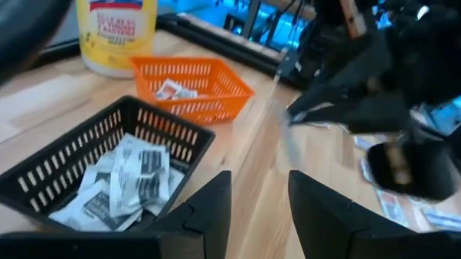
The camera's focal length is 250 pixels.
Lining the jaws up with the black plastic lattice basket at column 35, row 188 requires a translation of 7 in left and 2 in down.
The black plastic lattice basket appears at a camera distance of 8 in.
